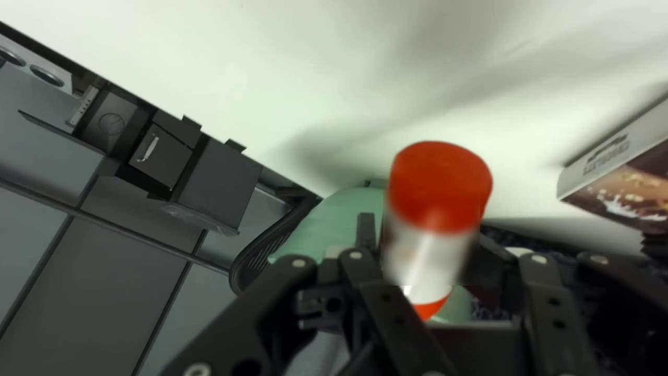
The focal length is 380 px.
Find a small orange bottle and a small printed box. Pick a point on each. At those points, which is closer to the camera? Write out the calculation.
Small orange bottle: at (439, 187), depth ≈ 12.6 cm
Small printed box: at (613, 183), depth ≈ 15.8 cm
Compare the depths: 12.6 < 15.8
Closer: small orange bottle
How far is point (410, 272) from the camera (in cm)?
14.1
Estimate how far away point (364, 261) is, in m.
0.122
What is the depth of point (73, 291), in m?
1.986
